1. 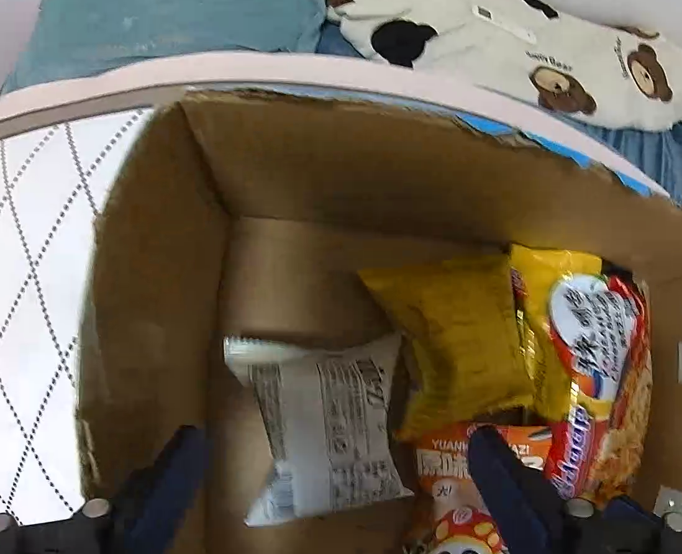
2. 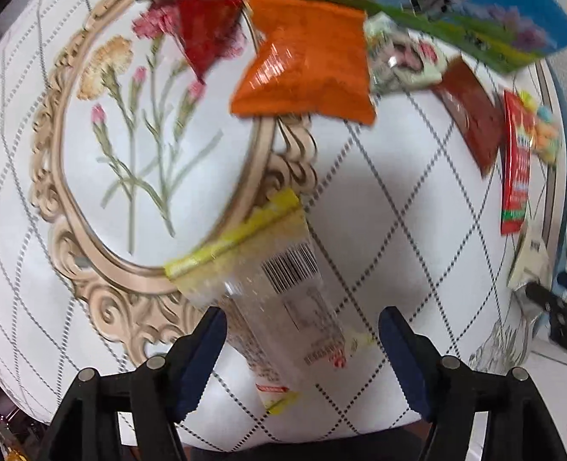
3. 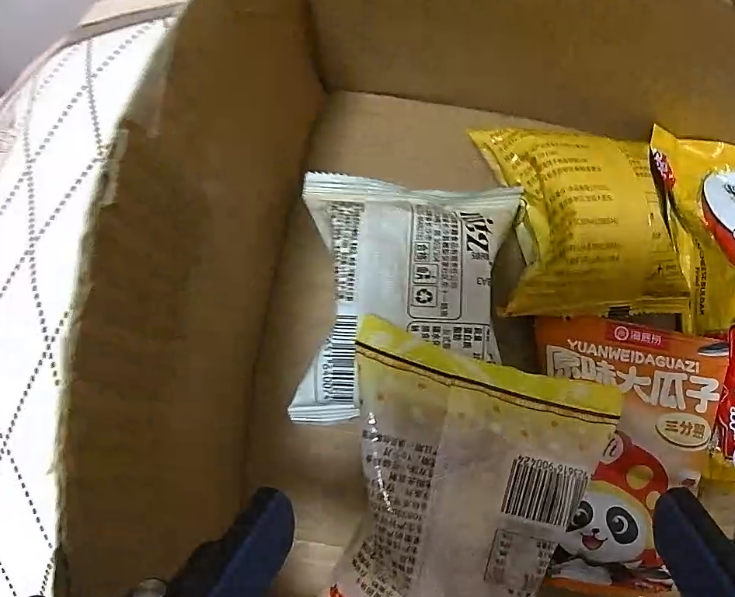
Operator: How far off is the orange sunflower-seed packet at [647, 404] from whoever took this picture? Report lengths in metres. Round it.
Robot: 0.14 metres.
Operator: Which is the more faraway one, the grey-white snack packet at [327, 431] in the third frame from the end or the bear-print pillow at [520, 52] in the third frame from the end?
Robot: The bear-print pillow.
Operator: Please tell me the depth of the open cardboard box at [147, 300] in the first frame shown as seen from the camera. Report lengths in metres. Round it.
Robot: 0.11 metres.
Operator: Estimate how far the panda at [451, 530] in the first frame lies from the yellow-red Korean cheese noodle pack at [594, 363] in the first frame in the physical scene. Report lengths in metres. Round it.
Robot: 0.12 metres.
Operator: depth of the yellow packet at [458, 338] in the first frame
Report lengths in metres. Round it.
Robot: 0.15 metres.
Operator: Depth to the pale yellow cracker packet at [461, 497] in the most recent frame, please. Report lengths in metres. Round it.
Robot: 0.12 metres.
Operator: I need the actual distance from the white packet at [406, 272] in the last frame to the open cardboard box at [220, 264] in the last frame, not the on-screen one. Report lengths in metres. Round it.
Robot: 0.06 metres.
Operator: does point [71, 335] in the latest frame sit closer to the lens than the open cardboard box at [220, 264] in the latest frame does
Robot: Yes.
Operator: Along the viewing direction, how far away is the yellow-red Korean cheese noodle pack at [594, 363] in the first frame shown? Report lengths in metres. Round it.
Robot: 0.17 metres.
